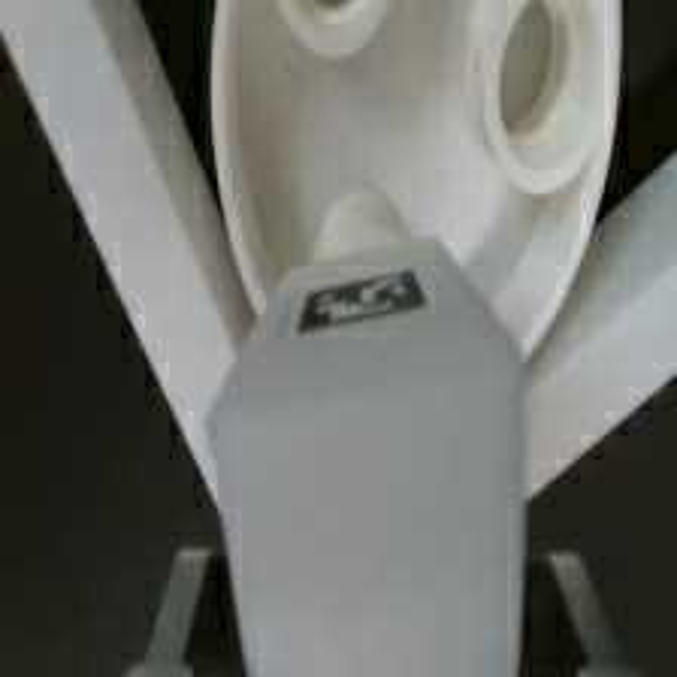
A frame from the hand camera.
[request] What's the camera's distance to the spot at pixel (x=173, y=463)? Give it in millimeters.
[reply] Approximately 169 mm.
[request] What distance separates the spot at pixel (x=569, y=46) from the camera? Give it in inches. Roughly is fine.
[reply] It's roughly 5 in from the lens.
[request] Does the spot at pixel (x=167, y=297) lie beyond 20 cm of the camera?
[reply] No
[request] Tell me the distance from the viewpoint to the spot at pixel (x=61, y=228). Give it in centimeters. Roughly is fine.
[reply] The spot at pixel (x=61, y=228) sits about 15 cm away.
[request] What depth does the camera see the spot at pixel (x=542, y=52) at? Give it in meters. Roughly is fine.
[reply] 0.13 m or so.
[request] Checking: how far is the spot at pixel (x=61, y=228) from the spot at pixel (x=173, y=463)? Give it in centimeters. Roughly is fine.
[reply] About 6 cm, straight-line.
